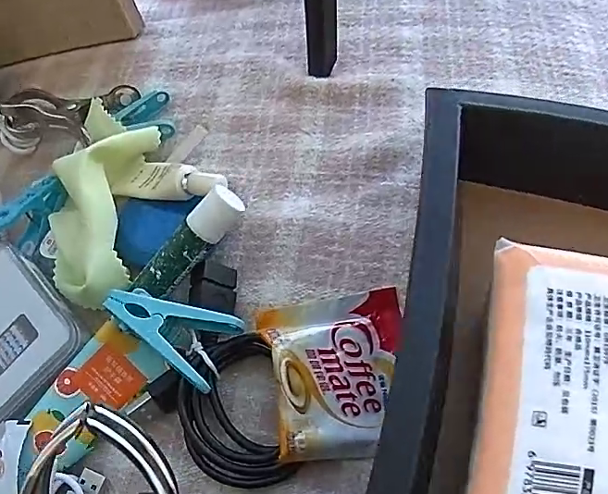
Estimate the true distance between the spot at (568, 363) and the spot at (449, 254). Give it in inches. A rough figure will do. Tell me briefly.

Measured point to point, the spot at (568, 363) and the spot at (449, 254) are 2 in apart.

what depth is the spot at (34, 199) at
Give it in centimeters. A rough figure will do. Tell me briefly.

The z-distance from the camera to the spot at (34, 199) is 27 cm.

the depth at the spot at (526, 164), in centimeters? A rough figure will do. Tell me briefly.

From the viewpoint of this photo, the spot at (526, 164) is 22 cm away.

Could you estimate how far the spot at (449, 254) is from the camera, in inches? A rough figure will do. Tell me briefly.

The estimated depth of the spot at (449, 254) from the camera is 7 in.

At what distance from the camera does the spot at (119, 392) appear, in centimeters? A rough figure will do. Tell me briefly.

The spot at (119, 392) lies at roughly 22 cm from the camera.

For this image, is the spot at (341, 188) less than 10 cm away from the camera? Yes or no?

No.

